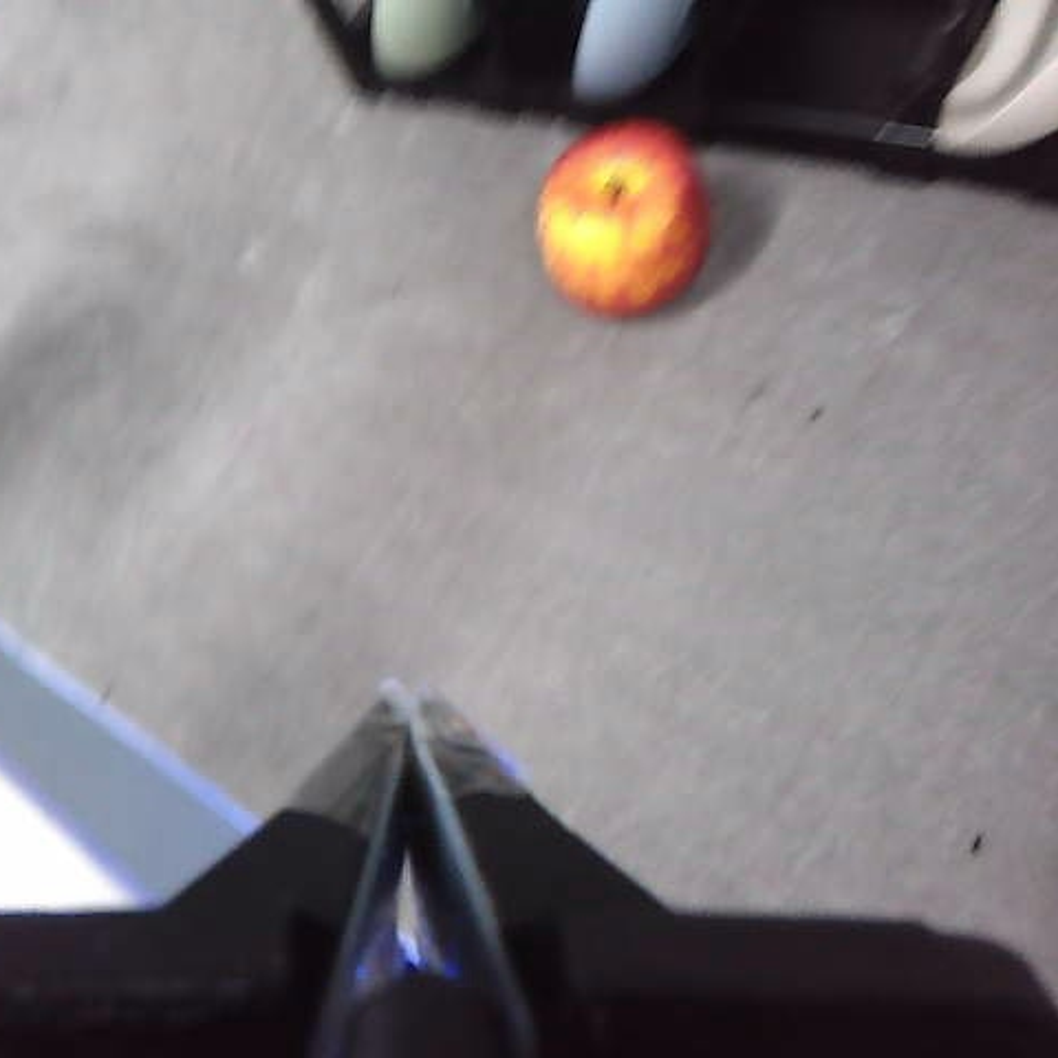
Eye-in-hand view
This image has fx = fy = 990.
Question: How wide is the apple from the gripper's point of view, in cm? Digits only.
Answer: 6.8

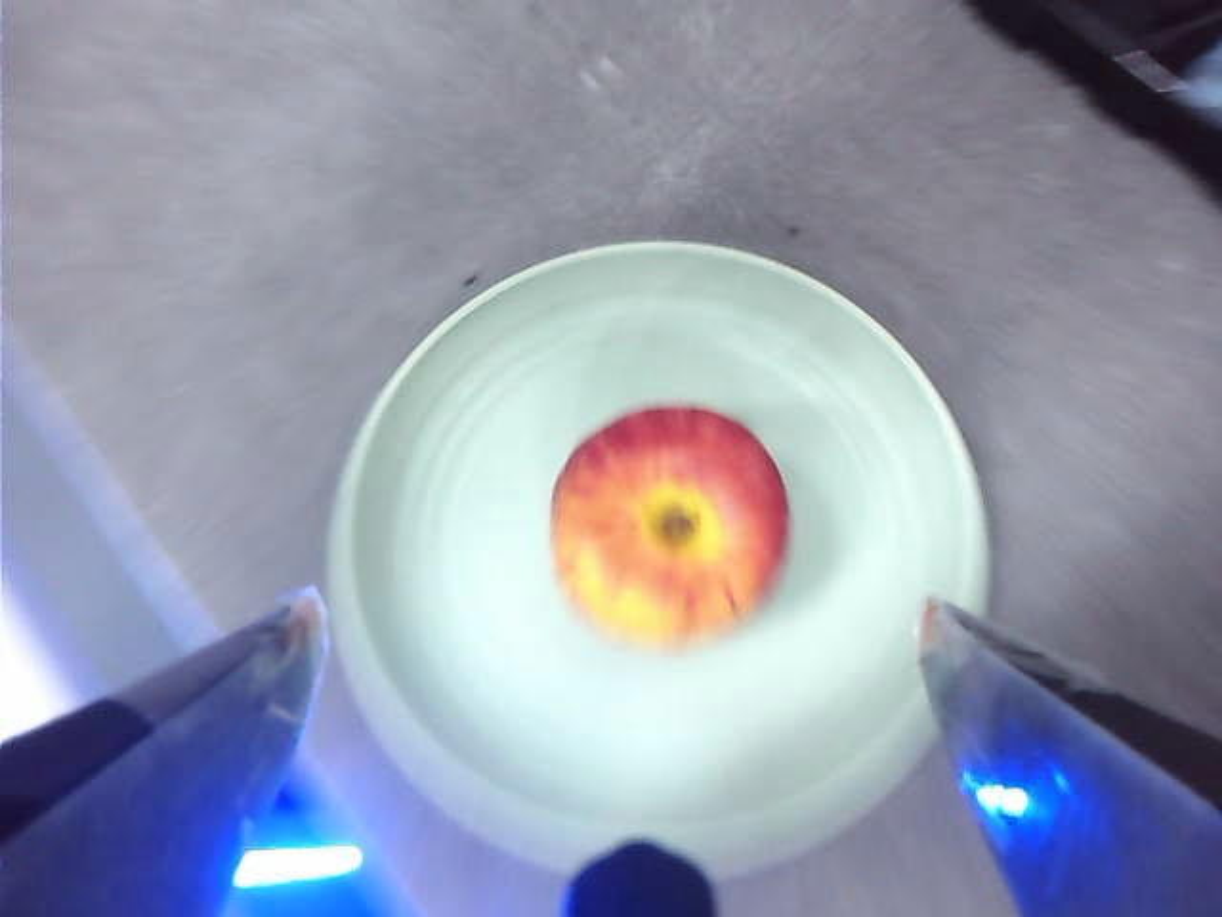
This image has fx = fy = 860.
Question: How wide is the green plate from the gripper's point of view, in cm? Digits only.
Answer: 21.7

